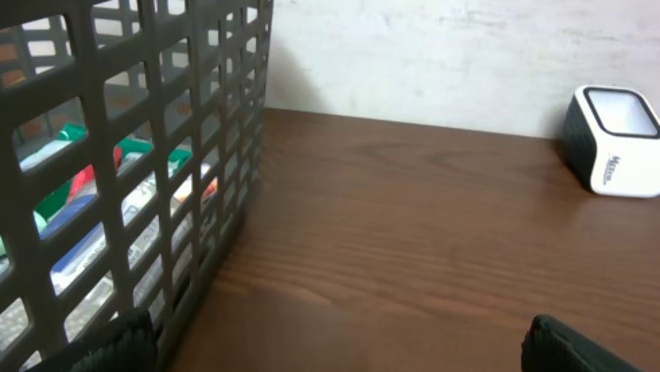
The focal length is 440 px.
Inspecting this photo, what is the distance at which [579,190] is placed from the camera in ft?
1.560

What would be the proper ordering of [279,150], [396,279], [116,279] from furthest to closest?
[279,150], [396,279], [116,279]

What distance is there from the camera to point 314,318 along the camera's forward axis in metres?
0.310

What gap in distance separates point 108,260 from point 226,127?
0.135 meters

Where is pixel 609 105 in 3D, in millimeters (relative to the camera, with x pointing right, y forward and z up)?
(323, 489, 93)

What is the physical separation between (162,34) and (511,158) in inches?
18.37

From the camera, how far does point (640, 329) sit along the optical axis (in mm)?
313

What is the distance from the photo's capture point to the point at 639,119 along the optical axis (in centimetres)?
47.6

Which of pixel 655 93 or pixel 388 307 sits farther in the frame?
pixel 655 93

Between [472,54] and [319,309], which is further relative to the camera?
[472,54]

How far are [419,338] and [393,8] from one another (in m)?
0.402

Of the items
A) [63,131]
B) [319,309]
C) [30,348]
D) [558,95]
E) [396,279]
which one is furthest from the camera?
[558,95]

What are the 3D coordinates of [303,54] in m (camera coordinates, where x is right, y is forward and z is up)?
(-0.034, 0.582, 0.175)

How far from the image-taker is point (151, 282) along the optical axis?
0.738 feet

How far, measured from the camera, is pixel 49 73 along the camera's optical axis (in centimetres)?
11.6

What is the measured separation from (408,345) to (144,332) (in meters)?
0.236

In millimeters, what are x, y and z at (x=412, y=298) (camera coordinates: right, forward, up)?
(63, 330, -85)

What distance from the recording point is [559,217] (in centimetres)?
43.0

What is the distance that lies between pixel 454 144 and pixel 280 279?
1.054 feet

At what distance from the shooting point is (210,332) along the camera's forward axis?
29.6cm

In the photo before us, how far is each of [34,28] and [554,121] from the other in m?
0.601

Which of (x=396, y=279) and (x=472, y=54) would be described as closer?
(x=396, y=279)

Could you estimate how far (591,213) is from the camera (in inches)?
17.33
